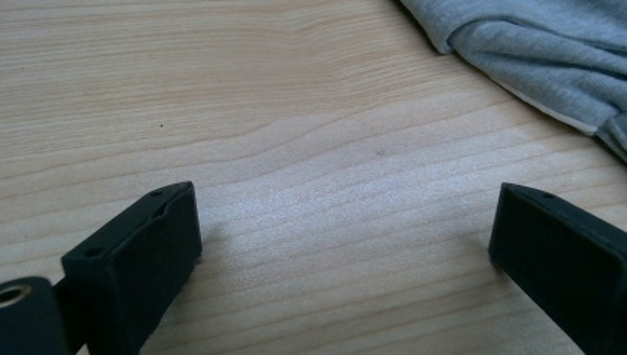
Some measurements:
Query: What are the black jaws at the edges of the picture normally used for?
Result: Gripping and picking up objects
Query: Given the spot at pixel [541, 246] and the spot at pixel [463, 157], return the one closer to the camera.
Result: the spot at pixel [541, 246]
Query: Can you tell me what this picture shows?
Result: Two black gripper fingers are held open over a pale wood-grain surface, with some folded grey fabric in the top right corner.
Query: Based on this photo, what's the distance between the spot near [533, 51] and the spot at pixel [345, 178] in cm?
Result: 8.4 cm
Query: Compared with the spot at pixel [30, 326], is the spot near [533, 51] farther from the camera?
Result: yes
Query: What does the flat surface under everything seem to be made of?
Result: Light-coloured wood, or a wood-look laminate
